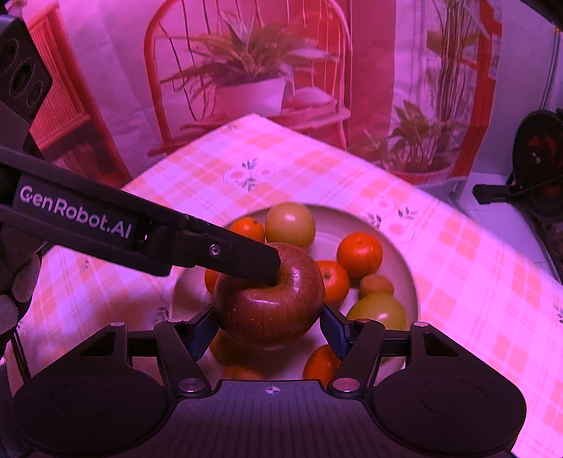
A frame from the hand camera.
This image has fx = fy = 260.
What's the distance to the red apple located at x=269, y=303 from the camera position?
11.4 cm
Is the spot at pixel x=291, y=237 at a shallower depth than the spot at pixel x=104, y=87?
Yep
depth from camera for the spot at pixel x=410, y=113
53.5 cm
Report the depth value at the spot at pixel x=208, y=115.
49.4 cm
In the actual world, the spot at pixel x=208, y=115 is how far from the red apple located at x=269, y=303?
50.1 cm
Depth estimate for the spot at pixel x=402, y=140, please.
59.6 cm
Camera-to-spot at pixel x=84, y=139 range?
44.6 cm
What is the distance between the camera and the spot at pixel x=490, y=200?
87.4 cm
